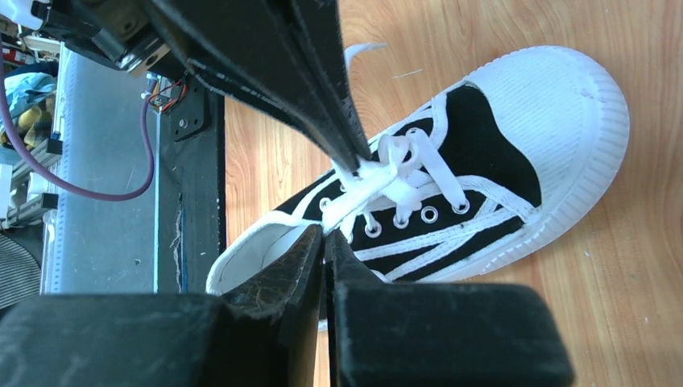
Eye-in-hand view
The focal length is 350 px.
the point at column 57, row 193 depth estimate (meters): 0.670
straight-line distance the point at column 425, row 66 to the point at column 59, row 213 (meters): 0.732
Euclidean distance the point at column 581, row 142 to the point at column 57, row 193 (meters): 0.837
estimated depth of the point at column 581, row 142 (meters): 0.150
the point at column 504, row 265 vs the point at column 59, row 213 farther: point at column 59, row 213
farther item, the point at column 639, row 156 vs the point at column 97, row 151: point at column 97, row 151
